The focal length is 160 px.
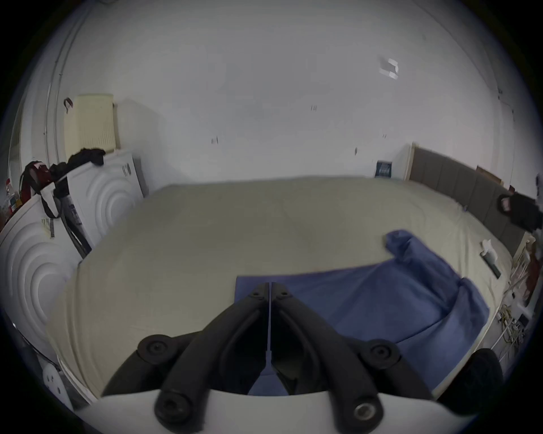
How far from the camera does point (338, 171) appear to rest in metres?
1.084

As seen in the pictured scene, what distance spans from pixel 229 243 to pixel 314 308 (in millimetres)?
280

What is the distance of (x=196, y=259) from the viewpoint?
0.378 m

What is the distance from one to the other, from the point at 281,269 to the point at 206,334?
0.309 metres

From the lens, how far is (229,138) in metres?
0.916

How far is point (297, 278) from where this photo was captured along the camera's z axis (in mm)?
325

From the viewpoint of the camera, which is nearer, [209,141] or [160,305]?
[160,305]

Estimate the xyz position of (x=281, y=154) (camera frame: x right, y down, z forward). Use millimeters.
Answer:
(66, -415, 996)

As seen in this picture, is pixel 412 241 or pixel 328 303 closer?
pixel 328 303

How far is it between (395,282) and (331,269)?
0.161 meters

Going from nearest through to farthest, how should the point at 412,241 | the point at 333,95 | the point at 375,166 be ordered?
the point at 412,241 < the point at 333,95 < the point at 375,166

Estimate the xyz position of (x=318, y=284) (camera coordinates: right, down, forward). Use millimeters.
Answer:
(96, 140, 306)

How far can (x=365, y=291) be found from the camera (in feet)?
0.905

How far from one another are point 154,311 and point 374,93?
1.594 metres

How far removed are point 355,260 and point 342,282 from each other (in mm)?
87

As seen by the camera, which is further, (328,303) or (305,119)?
(305,119)

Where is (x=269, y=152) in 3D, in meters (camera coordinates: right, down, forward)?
(-0.014, -0.422, 0.984)

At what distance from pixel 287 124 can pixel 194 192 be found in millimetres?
694

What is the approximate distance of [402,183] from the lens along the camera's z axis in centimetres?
93.1

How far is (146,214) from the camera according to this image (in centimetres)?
59.5

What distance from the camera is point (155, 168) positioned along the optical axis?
3.091 ft

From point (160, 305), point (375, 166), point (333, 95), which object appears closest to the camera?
point (160, 305)

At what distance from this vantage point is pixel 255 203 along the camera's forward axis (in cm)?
65.7
